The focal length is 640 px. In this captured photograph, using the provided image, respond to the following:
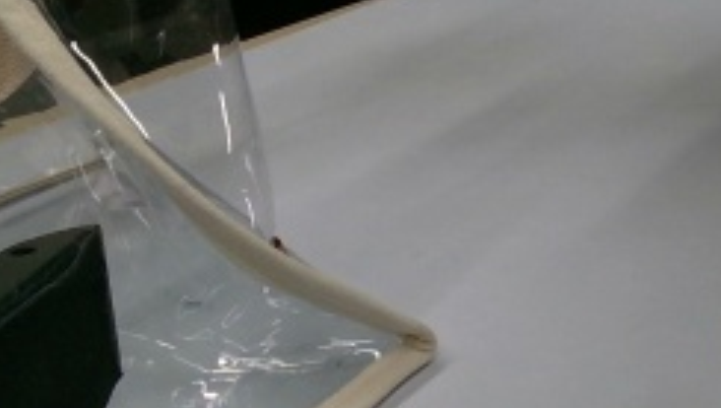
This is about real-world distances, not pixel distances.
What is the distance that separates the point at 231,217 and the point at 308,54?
1.140 ft

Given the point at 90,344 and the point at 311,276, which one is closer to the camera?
the point at 90,344

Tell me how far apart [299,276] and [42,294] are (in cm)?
10.3

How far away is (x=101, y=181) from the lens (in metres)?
0.340

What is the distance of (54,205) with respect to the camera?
324 mm

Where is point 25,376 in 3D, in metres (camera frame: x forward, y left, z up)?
(0.072, 0.038, -0.019)

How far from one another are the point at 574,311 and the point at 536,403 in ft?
0.146

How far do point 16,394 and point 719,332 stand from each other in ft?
0.652

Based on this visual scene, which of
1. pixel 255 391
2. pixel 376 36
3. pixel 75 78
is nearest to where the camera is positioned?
pixel 75 78

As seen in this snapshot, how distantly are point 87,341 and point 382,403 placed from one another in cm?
11.9

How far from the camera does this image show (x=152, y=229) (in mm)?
292

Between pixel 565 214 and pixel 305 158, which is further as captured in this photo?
pixel 305 158

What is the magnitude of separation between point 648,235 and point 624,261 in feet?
0.069

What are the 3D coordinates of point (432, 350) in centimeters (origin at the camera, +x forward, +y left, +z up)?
(20.1, -2.3, -4.6)

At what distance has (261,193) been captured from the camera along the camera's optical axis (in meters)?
0.310

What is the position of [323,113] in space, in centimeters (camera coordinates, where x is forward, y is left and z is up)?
(39.0, 2.2, 5.4)

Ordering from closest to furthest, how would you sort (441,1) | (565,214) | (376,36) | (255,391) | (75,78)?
(75,78) → (255,391) → (565,214) → (376,36) → (441,1)

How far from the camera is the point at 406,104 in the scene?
389 mm

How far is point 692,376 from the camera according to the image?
18.2 centimetres

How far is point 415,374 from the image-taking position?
19.5 cm

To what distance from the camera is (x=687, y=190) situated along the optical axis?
0.892 feet

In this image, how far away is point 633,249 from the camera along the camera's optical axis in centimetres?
24.0

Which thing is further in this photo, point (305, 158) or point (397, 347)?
point (305, 158)
